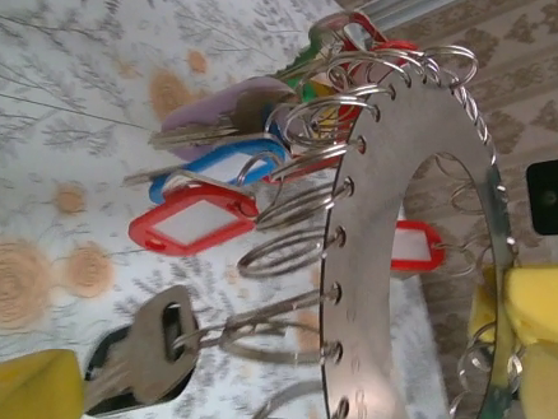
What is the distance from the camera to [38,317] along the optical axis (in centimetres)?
23.4

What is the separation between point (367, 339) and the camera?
11.3cm

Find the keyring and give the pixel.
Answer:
(415, 264)

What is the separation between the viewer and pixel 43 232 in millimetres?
245

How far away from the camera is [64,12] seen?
28.8 cm

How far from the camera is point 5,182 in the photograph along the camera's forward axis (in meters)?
0.235

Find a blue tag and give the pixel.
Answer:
[218,162]

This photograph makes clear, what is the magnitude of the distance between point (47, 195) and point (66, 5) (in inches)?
4.76

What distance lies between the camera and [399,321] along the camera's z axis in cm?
62.2

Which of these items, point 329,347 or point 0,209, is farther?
point 0,209

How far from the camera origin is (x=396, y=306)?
24.65 inches

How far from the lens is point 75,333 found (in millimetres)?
247

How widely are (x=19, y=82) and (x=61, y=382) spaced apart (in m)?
0.215

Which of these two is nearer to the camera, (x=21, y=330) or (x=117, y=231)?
(x=21, y=330)

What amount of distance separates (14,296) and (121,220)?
0.248 ft

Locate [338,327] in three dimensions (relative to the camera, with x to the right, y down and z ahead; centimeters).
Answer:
(1.3, 2.5, 10.5)

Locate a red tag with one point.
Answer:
(193, 226)

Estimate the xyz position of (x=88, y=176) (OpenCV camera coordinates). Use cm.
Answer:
(-10.5, -1.8, 27.6)

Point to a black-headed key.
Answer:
[142, 358]

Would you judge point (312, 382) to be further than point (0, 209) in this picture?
Yes

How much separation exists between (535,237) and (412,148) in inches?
25.79
